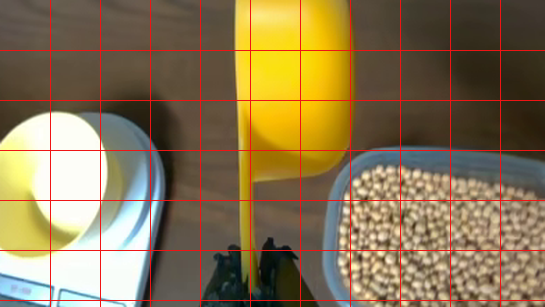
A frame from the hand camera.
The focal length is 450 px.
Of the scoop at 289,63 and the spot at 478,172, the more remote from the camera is the spot at 478,172.
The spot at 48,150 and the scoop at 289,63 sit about 13.9 in from each other.
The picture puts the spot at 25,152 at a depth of 14.9 in.
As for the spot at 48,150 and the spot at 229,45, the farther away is the spot at 229,45.
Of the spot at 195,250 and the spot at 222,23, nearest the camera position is the spot at 195,250.
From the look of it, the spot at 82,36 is 19.3 in from the camera.
